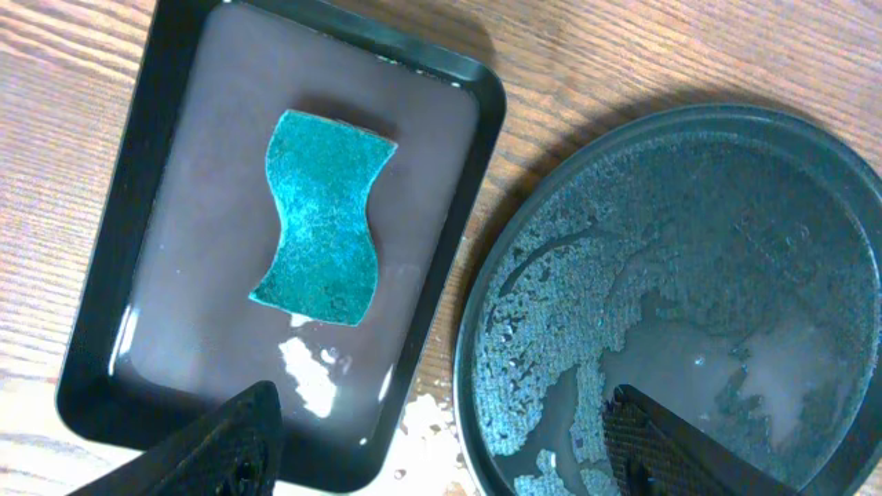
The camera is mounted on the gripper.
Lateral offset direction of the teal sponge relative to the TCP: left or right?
Left.
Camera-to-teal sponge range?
~10.1 inches.
